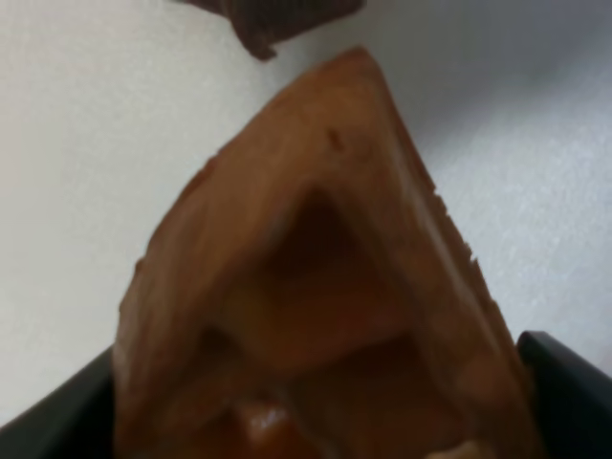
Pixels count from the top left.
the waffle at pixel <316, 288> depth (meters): 0.081
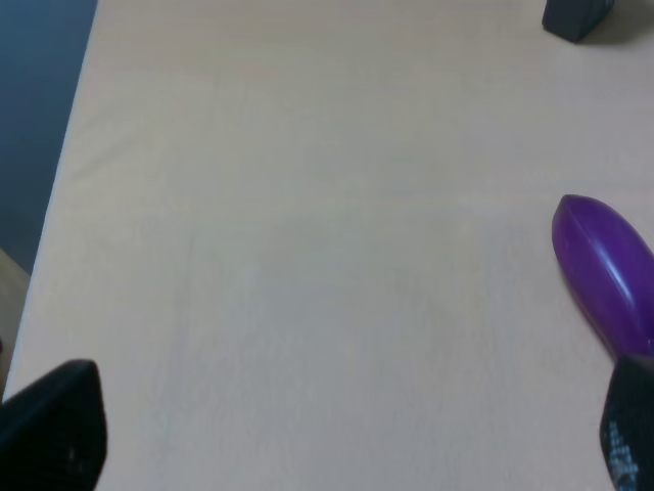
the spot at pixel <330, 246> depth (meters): 0.409
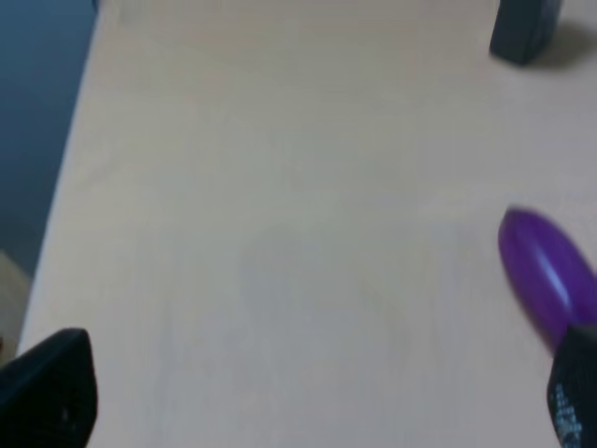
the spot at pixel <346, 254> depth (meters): 0.414
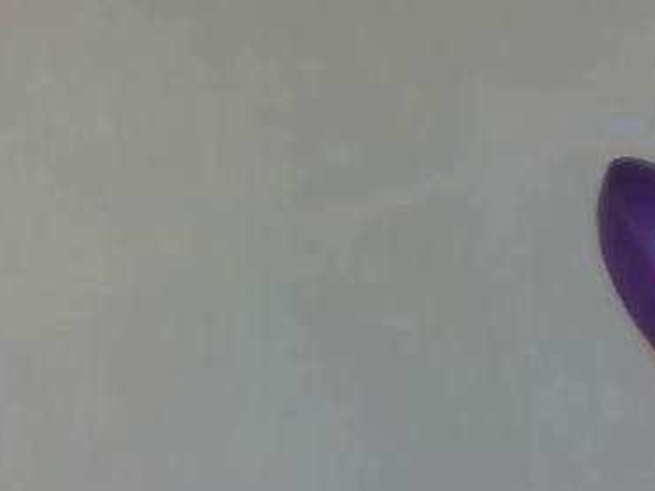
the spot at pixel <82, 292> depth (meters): 0.415
